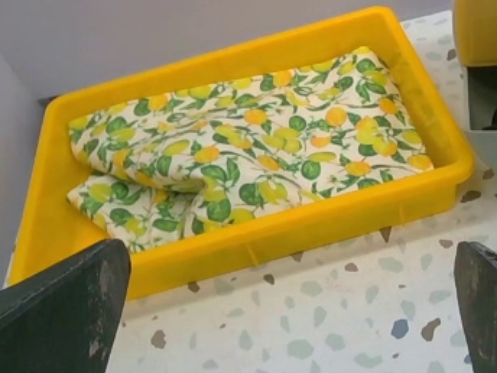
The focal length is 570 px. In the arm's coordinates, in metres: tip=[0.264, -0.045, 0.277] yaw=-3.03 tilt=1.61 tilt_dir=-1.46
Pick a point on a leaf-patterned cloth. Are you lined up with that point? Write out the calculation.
Leaf-patterned cloth: at (191, 162)
Where the gripper would land, going straight down: below the image
Offset right in the image ≈ -0.139 m
Offset up in the image ≈ 0.241 m
Image right, in the arm's axes = (cos(yaw), sin(yaw)) = (cos(-3.03), sin(-3.03)) = (-0.994, -0.111)
Image up, in the arm's axes = (-sin(yaw), cos(yaw)) = (0.111, -0.994)
Move = offset right × image right + offset up × image up = -0.139 × (-0.994, -0.111) + 0.241 × (0.111, -0.994) = (0.165, -0.224) m
Target = tip + move = (0.264, -0.045) + (0.165, -0.224) = (0.429, -0.269) m
Length of the move = √(0.165² + (-0.224)²) = 0.278 m
Lined up (within 0.02 m)? 0.278 ≥ 0.02, so no
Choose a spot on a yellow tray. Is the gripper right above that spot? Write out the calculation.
Yellow tray: at (57, 232)
Where the gripper would land, going straight down: below the image
Offset right in the image ≈ -0.278 m
Offset up in the image ≈ 0.219 m
Image right, in the arm's axes = (cos(yaw), sin(yaw)) = (cos(-3.03), sin(-3.03)) = (-0.994, -0.111)
Image up, in the arm's axes = (-sin(yaw), cos(yaw)) = (0.111, -0.994)
Move = offset right × image right + offset up × image up = -0.278 × (-0.994, -0.111) + 0.219 × (0.111, -0.994) = (0.301, -0.187) m
Target = tip + move = (0.264, -0.045) + (0.301, -0.187) = (0.565, -0.232) m
Length of the move = √(0.301² + (-0.187)²) = 0.354 m
Lined up (within 0.02 m)? 0.354 ≥ 0.02, so no
